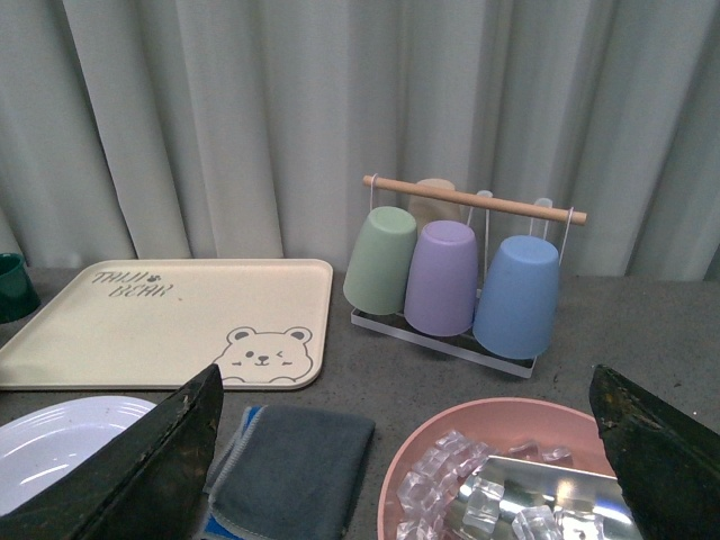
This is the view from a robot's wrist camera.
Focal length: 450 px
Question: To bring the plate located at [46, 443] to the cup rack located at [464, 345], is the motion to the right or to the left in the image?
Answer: right

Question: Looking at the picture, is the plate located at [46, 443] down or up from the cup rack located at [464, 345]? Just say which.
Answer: down

